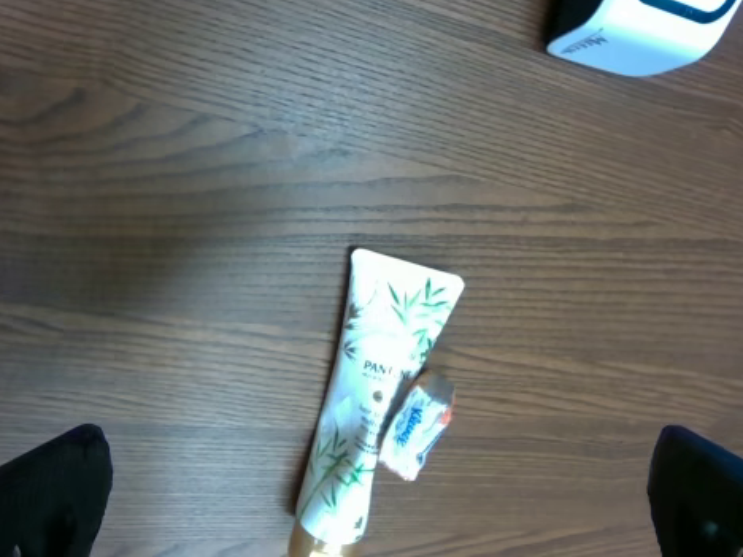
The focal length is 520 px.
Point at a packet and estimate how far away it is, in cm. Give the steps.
Pixel: (418, 426)
Edges: (391, 470), (446, 378)
Size in the image = sqrt((446 - 391)^2 + (470 - 378)^2) = 107 px
True size: about 7.0 cm
Distance = focal length * true size / size in the image = 520 * 7.0 / 107 = 34.0 cm
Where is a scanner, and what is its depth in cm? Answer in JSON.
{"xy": [646, 18], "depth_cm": 28.4}
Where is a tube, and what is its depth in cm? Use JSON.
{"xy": [377, 381], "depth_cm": 31.8}
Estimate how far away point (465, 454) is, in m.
0.407
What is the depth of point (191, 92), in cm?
28.3
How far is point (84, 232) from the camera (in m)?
0.285
